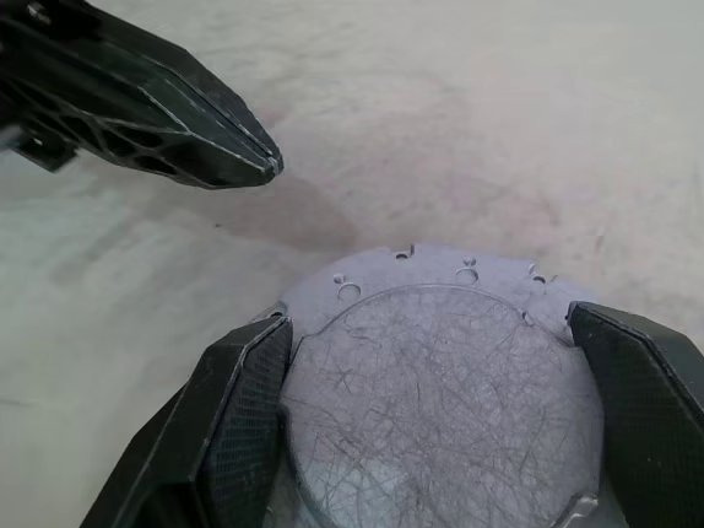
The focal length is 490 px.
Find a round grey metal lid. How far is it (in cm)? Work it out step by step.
Location: (443, 404)
Edges: (288, 414), (601, 414)
Span in pixels = 601 - 288 = 313 px
Actual span ≈ 5.7 cm
Depth = focal length · actual span / span in pixels = 490 · 5.7 / 313 = 8.9 cm
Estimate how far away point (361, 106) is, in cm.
19.3
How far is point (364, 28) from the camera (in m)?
0.234
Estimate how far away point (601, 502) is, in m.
0.081
